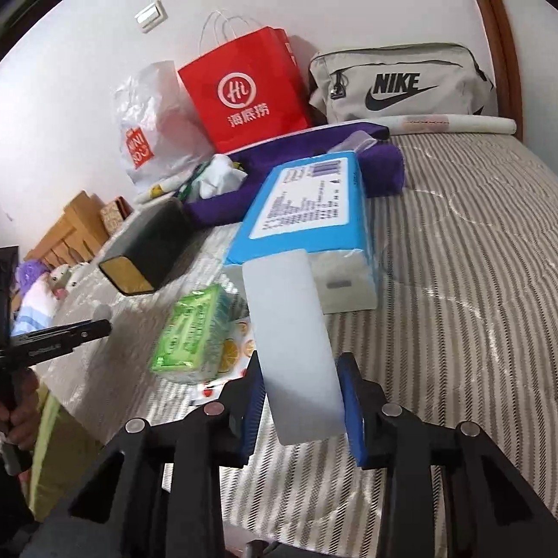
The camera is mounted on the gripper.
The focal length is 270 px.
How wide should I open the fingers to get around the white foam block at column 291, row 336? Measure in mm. That'd be about 30 millimetres.
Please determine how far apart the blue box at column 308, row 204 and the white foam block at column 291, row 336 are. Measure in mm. Close to 102 millimetres.
